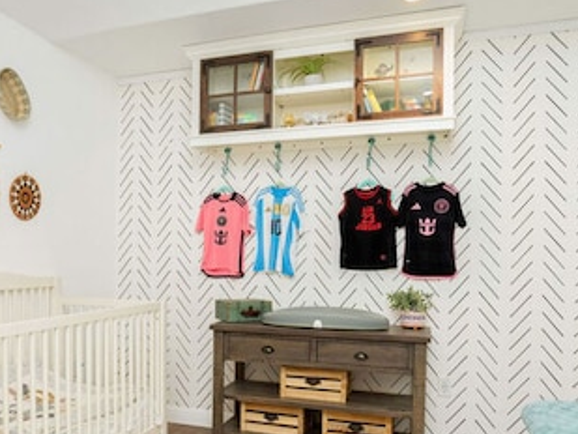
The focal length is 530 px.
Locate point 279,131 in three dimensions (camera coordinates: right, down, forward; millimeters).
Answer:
(-76, -458, 3044)

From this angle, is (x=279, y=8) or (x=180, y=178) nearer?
(x=279, y=8)

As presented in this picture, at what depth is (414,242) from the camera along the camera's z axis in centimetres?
314

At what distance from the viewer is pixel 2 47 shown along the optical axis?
2.71 meters

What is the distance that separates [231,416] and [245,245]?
109 cm

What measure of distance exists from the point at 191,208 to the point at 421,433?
1.92m

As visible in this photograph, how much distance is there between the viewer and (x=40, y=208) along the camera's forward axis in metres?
2.90

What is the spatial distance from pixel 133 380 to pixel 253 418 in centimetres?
78

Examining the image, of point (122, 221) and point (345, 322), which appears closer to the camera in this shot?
point (345, 322)

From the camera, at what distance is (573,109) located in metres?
3.11

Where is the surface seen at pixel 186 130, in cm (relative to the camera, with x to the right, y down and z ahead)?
(-71, -57, 357)

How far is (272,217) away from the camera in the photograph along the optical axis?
3.38 meters

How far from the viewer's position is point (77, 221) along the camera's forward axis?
324 centimetres

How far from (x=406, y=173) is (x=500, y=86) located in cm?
64

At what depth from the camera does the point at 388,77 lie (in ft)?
9.75

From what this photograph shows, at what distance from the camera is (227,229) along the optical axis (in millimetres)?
3411

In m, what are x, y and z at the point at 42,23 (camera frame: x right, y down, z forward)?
(-1.37, -1.06, 2.89)

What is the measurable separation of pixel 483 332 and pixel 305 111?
163 cm

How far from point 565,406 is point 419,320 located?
37.6 inches

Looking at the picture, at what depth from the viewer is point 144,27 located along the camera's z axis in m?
2.86
